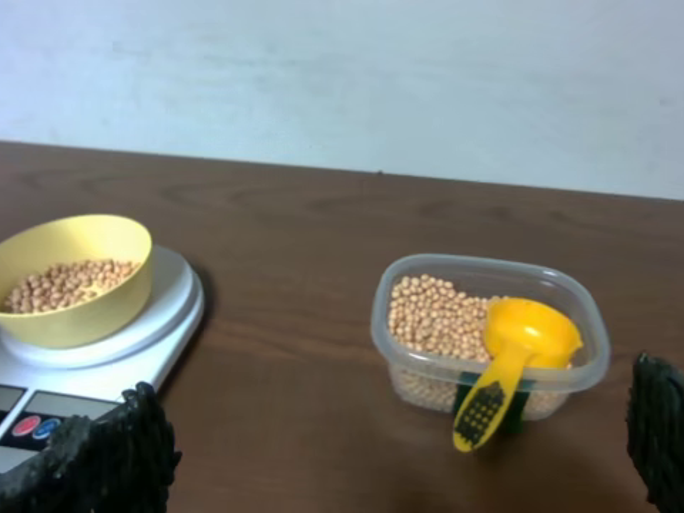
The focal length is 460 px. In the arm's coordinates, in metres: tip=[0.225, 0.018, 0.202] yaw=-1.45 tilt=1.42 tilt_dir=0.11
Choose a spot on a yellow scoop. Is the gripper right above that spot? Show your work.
Yellow scoop: at (515, 349)
Spot straight below the gripper: below the image
Offset right in the image ≈ 0.092 m
Offset up in the image ≈ 0.153 m
Image right, in the arm's axes = (cos(yaw), sin(yaw)) = (cos(-1.45), sin(-1.45)) = (0.121, -0.993)
Image up, in the arm's axes = (-sin(yaw), cos(yaw)) = (0.993, 0.121)
Move = offset right * image right + offset up * image up = 0.092 * (0.121, -0.993) + 0.153 * (0.993, 0.121) = (0.163, -0.073) m
New position = tip + move = (0.225, 0.018) + (0.163, -0.073) = (0.388, -0.055) m
Distance to move = sqrt(0.163^2 + (-0.073)^2) = 0.179 m
Lined up (within 0.02 m)? 0.179 >= 0.02, so no
